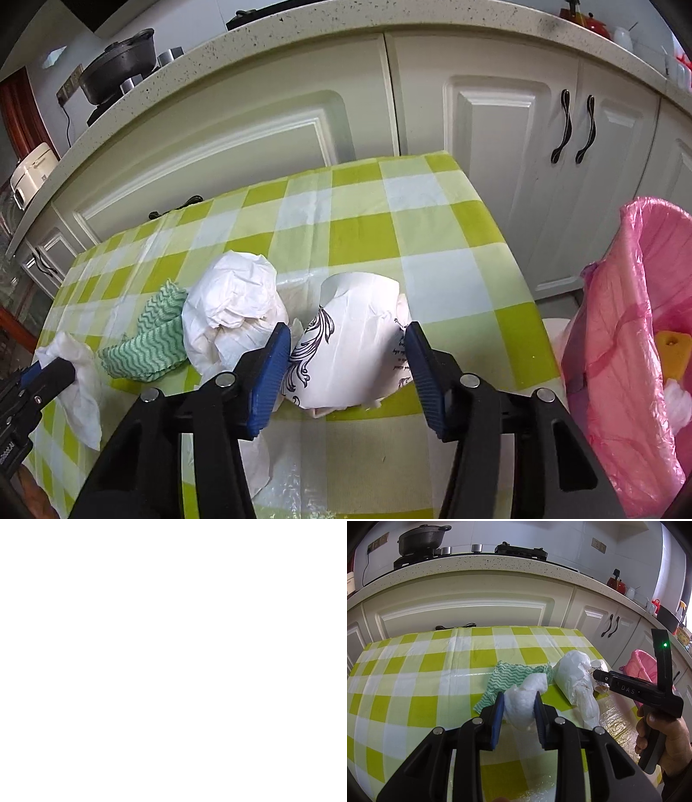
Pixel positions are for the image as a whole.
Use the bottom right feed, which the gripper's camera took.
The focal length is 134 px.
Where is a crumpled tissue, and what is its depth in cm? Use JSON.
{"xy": [522, 700], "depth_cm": 10.9}
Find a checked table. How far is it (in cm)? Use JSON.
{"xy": [429, 677], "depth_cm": 21.3}
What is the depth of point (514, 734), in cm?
17.0
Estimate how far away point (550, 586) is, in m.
0.34
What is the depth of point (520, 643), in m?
0.33
